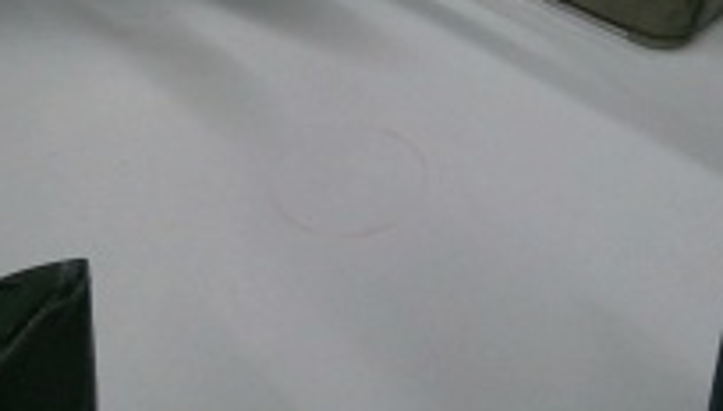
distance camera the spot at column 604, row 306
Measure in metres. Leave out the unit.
0.161
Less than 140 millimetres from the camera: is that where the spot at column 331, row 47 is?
no
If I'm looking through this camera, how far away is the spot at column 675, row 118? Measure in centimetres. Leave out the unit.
20.0
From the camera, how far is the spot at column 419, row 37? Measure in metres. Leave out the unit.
0.234
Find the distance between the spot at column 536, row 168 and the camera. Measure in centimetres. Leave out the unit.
19.1
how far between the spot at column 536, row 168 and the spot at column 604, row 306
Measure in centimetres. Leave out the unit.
4.3
